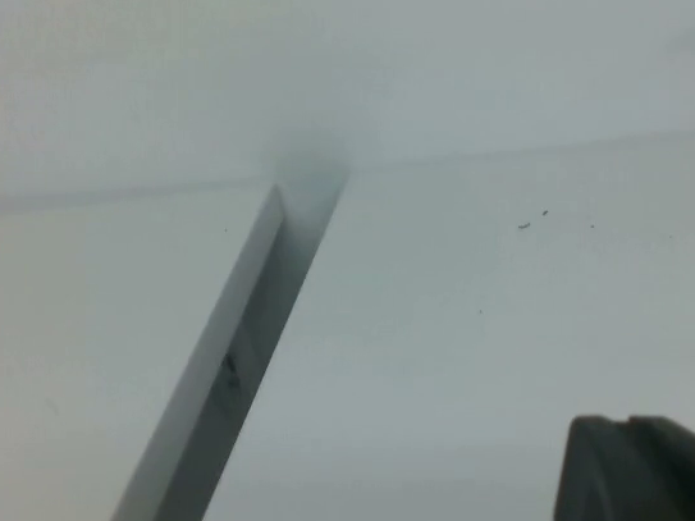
Is it the case that the surface at x=595, y=369 is closer to the camera than the surface at x=246, y=300? yes
Camera-wise, the pale strip located at x=210, y=389 or the surface at x=305, y=434, which is closer? the surface at x=305, y=434
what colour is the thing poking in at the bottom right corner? black or very dark grey
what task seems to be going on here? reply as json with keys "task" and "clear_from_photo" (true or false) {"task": "unknown, the gripper isn't seen holding anything", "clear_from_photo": false}
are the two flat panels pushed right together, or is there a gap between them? there's an open gap between them.
